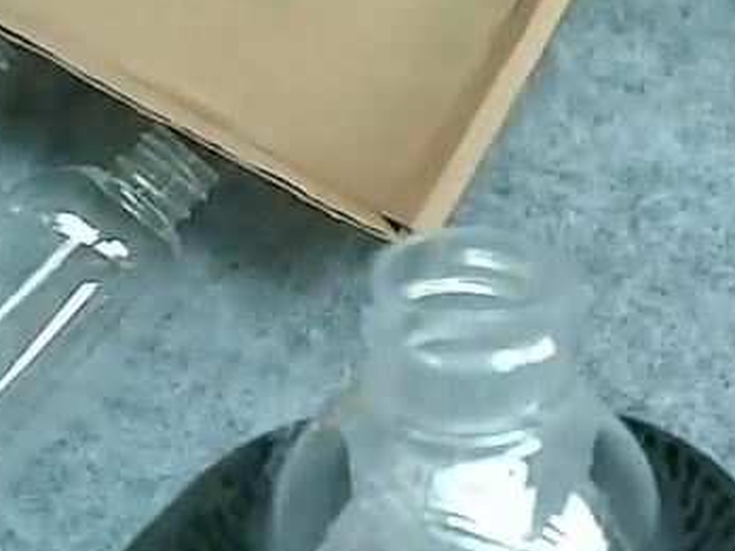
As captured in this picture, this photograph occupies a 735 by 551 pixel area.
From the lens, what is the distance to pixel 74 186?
237 millimetres

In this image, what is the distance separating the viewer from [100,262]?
23.8 cm

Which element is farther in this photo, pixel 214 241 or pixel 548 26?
pixel 214 241

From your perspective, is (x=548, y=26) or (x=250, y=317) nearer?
(x=548, y=26)

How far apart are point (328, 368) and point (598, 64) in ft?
0.337

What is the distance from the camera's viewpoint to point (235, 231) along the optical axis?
238 millimetres

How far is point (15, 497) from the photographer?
241 millimetres

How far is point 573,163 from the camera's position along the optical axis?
0.780 ft

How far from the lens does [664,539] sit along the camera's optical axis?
98 mm

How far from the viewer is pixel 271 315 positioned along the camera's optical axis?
239 mm

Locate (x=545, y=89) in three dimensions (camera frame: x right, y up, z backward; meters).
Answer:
(0.045, 0.047, -0.237)

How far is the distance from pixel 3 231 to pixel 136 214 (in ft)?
0.098

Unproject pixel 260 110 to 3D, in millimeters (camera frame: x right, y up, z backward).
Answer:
(-25, 40, -236)

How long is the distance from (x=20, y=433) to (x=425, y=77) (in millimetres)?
129

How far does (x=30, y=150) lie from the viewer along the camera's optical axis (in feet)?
0.777

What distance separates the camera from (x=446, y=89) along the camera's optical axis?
9.27 inches

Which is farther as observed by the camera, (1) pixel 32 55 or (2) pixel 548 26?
(1) pixel 32 55

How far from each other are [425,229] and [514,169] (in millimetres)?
54

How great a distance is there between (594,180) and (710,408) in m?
0.068

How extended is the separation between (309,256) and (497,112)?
2.60 inches

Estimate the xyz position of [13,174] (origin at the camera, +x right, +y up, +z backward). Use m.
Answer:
(-0.082, 0.024, -0.237)
